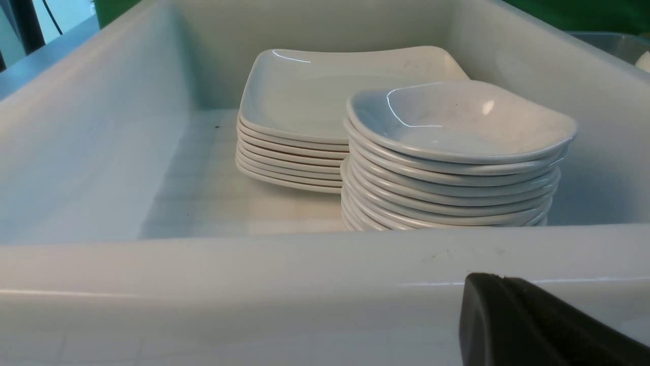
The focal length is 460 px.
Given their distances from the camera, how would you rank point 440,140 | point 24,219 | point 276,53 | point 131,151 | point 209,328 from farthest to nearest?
point 276,53 > point 131,151 > point 440,140 > point 24,219 > point 209,328

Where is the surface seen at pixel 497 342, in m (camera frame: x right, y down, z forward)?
(0.031, 0.028, 0.084)

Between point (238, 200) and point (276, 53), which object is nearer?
point (238, 200)

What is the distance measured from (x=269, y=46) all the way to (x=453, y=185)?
40.0cm

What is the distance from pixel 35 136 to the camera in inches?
10.02

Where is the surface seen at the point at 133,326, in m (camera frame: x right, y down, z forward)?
(-0.055, 0.039, 0.130)

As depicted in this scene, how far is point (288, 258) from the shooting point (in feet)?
0.458

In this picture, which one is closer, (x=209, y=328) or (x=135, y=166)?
(x=209, y=328)

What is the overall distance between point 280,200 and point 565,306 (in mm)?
335

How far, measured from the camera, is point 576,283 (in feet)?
0.464

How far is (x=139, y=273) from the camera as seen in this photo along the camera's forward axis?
0.133 m

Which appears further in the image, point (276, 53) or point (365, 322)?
point (276, 53)

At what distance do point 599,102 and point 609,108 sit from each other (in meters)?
0.011

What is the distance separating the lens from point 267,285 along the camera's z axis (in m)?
0.131

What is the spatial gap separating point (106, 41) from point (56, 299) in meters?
0.304

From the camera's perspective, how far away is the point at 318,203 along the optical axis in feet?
1.360

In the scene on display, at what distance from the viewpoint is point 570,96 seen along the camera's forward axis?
35.2 centimetres

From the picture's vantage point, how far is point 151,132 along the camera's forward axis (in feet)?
1.436

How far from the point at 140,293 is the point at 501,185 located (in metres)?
0.182

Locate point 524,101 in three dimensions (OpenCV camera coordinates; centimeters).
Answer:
(13.1, -5.7, 30.4)

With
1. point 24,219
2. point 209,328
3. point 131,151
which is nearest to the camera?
point 209,328

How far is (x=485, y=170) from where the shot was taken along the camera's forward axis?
0.230m

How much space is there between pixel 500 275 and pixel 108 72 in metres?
0.331
